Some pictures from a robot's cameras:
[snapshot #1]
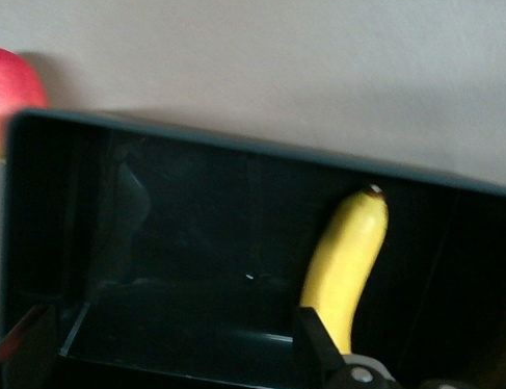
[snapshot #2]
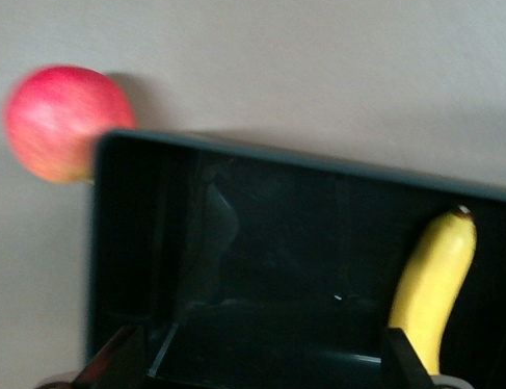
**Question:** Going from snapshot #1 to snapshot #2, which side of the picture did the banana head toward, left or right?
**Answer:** right

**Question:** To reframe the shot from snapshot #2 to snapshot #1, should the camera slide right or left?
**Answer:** right

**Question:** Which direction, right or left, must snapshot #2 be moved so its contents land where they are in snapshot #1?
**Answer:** left

